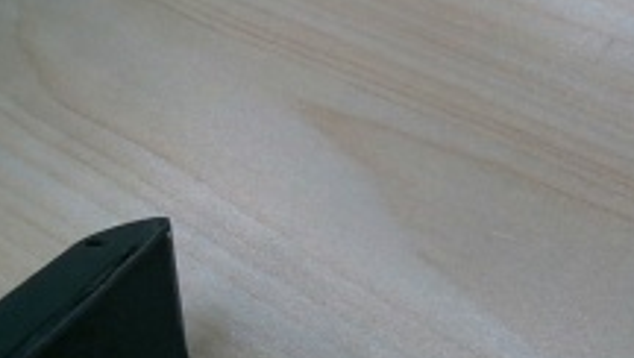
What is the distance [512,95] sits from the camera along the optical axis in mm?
117

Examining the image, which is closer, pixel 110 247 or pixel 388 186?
pixel 110 247

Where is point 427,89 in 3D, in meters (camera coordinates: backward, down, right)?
(-0.120, -0.017, 0.021)

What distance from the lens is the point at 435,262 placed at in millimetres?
103

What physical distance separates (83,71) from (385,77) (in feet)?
0.192

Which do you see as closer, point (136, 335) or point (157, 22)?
point (136, 335)

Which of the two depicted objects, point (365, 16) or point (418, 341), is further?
point (365, 16)

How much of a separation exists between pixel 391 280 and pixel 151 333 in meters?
0.039

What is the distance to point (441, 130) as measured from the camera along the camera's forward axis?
0.115 metres

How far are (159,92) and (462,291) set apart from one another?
6.8 centimetres

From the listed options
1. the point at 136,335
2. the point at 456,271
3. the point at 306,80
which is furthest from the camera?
the point at 306,80

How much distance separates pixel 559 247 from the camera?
0.101 meters

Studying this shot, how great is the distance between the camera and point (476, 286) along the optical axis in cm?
10.0

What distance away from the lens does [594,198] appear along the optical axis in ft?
0.343

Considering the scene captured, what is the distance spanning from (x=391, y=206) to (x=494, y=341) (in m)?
0.028

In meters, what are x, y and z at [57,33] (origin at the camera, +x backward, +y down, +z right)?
(-0.137, -0.029, -0.051)

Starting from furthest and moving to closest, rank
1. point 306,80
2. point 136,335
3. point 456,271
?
1. point 306,80
2. point 456,271
3. point 136,335

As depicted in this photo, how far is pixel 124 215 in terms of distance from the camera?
115 millimetres

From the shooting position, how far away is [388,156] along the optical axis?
0.114m

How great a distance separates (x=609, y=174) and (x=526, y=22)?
37 mm

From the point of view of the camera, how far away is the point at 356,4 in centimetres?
13.2

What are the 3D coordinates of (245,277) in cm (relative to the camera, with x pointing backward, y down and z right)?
(-10.6, 1.6, -1.1)
